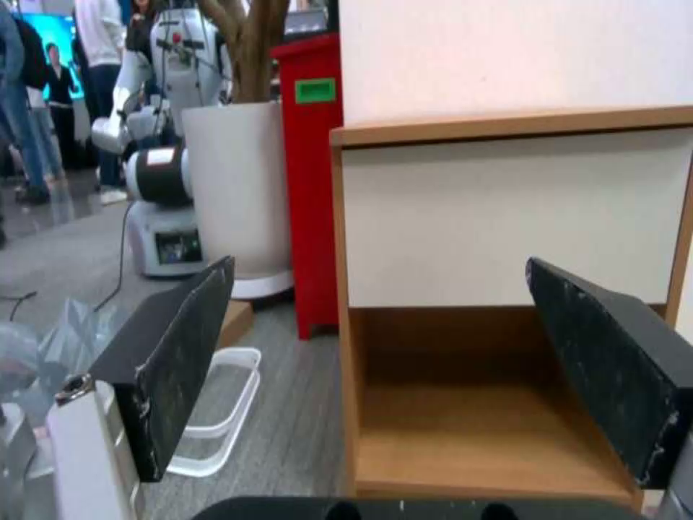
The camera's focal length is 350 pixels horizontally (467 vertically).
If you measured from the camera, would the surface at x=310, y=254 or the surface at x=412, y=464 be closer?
surface at x=412, y=464
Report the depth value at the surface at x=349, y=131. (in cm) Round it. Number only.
38
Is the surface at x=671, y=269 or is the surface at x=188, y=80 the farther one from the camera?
surface at x=188, y=80
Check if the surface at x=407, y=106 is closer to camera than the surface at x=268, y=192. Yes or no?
Yes
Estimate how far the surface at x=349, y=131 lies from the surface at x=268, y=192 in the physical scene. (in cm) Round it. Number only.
68
